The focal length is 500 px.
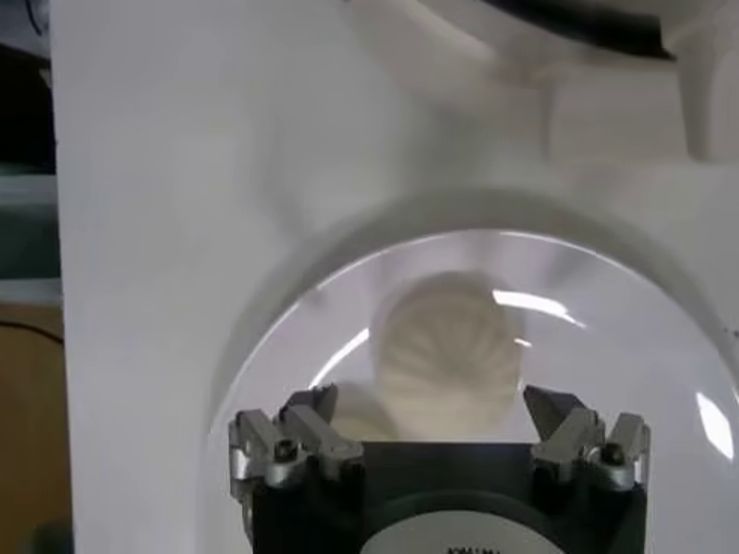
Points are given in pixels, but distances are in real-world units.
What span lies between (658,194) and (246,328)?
0.258 metres

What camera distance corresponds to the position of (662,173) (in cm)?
28.3

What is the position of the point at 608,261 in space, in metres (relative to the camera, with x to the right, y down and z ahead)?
(0.131, -0.009, 0.262)

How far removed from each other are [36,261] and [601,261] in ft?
2.967

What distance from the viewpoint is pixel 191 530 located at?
1.013ft

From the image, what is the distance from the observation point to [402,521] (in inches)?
4.97

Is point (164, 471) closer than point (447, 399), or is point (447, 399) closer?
point (447, 399)

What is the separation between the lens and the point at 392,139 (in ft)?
0.967

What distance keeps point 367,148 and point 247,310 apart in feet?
0.393

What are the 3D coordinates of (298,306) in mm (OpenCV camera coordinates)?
(-37, 16, 270)

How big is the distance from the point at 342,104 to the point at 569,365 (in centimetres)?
20.3

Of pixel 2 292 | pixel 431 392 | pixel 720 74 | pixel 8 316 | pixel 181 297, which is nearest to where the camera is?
pixel 720 74

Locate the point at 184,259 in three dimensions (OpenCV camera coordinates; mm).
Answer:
(-109, -10, 305)

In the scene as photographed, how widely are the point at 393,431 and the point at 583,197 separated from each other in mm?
176

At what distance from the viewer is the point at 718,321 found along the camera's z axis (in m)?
0.283

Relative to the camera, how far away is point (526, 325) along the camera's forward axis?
0.281 metres

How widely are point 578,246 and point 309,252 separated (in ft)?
0.503

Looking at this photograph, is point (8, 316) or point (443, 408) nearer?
point (443, 408)

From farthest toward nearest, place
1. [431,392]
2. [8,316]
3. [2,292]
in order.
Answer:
[8,316], [2,292], [431,392]

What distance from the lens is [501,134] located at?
290 millimetres

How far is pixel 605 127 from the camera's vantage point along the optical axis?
285 millimetres

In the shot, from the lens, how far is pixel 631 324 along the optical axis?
27.0 cm
